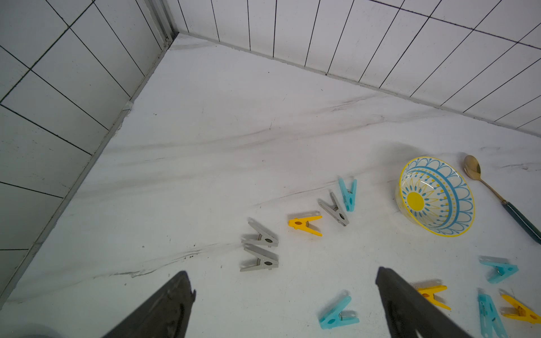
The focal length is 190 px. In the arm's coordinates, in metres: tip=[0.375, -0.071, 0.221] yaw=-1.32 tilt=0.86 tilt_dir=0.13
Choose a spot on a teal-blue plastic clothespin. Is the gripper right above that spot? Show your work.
Teal-blue plastic clothespin: at (348, 195)
Going straight down, the gripper lands at: (261, 259)
Offset right in the image ≈ 0.147 m
Offset up in the image ≈ 0.094 m
Image right, in the arm's axes = (cos(yaw), sin(yaw)) = (cos(-1.32), sin(-1.32)) = (0.248, -0.969)
Image up, in the arm's axes = (-sin(yaw), cos(yaw)) = (0.969, 0.248)
Move = offset right × image right + offset up × image up = 0.147 × (0.248, -0.969) + 0.094 × (0.969, 0.248) = (0.128, -0.119) m
Goal = tip + move = (0.375, -0.071) + (0.128, -0.119) = (0.503, -0.190) m
Distance to move = √(0.128² + (-0.119)²) = 0.175 m
Lined up (within 0.02 m)? 0.175 ≥ 0.02, so no
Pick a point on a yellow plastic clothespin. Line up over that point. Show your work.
Yellow plastic clothespin: at (299, 223)
Going straight down, the gripper lands at: (261, 259)
Offset right in the image ≈ 0.060 m
Offset up in the image ≈ 0.050 m
Image right, in the arm's axes = (cos(yaw), sin(yaw)) = (cos(-1.32), sin(-1.32)) = (0.248, -0.969)
Image up, in the arm's axes = (-sin(yaw), cos(yaw)) = (0.969, 0.248)
Move = offset right × image right + offset up × image up = 0.060 × (0.248, -0.969) + 0.050 × (0.969, 0.248) = (0.063, -0.046) m
Goal = tip + move = (0.375, -0.071) + (0.063, -0.046) = (0.438, -0.117) m
Distance to move = √(0.063² + (-0.046)²) = 0.078 m
Already lined up (within 0.02 m)? 0.078 ≥ 0.02, so no
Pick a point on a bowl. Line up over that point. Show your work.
Bowl: at (434, 197)
Going straight down, the gripper lands at: (261, 259)
Offset right in the image ≈ 0.304 m
Offset up in the image ≈ 0.092 m
Image right, in the arm's axes = (cos(yaw), sin(yaw)) = (cos(-1.32), sin(-1.32)) = (0.248, -0.969)
Image up, in the arm's axes = (-sin(yaw), cos(yaw)) = (0.969, 0.248)
Move = offset right × image right + offset up × image up = 0.304 × (0.248, -0.969) + 0.092 × (0.969, 0.248) = (0.165, -0.272) m
Goal = tip + move = (0.375, -0.071) + (0.165, -0.272) = (0.540, -0.343) m
Distance to move = √(0.165² + (-0.272)²) = 0.318 m
Already lined up (within 0.02 m)? 0.318 ≥ 0.02, so no
